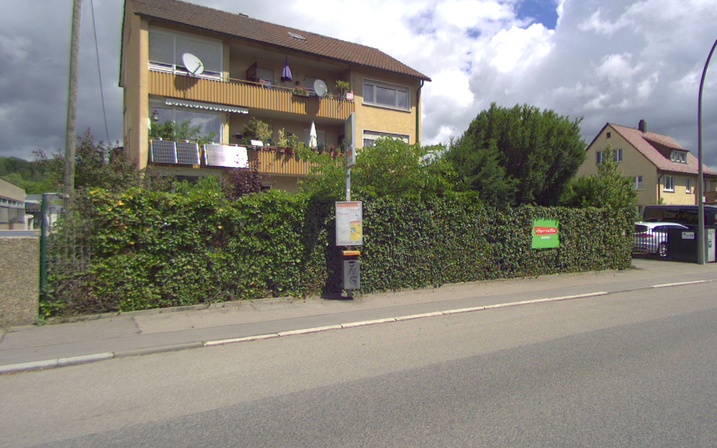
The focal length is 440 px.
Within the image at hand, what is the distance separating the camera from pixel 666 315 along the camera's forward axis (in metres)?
7.19

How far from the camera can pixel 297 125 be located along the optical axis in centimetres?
2257

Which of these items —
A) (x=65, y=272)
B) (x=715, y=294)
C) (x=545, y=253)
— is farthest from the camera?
(x=545, y=253)

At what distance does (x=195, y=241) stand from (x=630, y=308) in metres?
7.74

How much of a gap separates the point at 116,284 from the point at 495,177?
28.8 ft

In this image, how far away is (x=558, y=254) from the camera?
12711 mm

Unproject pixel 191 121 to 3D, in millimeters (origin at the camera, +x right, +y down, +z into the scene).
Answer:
(-7176, -4238, 19084)

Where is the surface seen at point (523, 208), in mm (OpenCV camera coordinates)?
(4474, -398, 11899)

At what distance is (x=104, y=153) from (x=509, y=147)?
13.3 meters

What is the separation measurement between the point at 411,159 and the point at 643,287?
6.53m

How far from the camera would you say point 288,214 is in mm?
8487

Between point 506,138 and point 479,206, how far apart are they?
2101 mm

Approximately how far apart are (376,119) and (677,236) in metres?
14.4

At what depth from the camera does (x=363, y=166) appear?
35.2 ft

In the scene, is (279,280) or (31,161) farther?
(31,161)

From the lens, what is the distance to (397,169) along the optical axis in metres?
10.6

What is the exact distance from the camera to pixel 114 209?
7.02 m

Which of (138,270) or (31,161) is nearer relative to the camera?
(138,270)

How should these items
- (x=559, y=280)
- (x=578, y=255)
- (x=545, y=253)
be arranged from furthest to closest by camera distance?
(x=578, y=255) → (x=545, y=253) → (x=559, y=280)

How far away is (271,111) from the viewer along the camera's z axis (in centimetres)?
2106

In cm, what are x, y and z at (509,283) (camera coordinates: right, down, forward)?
(362, 137, 1052)

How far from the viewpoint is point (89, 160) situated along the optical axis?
1500cm

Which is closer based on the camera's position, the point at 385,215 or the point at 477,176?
the point at 385,215
